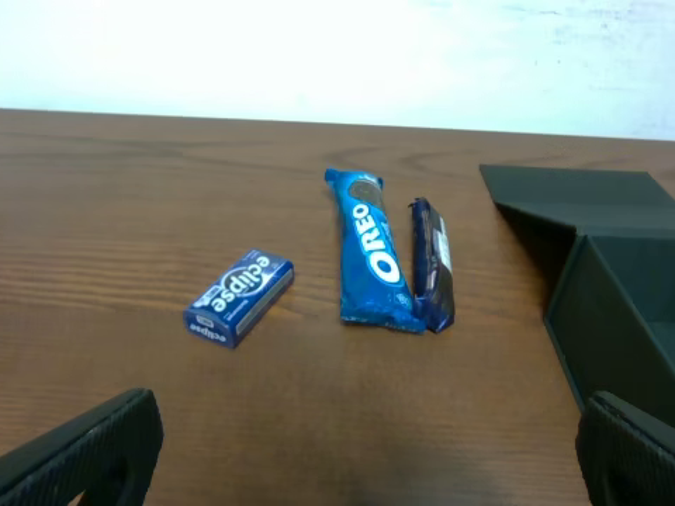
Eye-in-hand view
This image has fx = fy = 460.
**Counting items across the picture from one side, which side, left or right, should you count from for the small blue Eclipse gum packet at (227, 311) to be counted before the blue Oreo packet at (377, 301)?**
left

**Reading this image like a line of Arabic text, which would you reach first, the blue Oreo packet at (377, 301) or the small blue Eclipse gum packet at (227, 311)?**
the blue Oreo packet

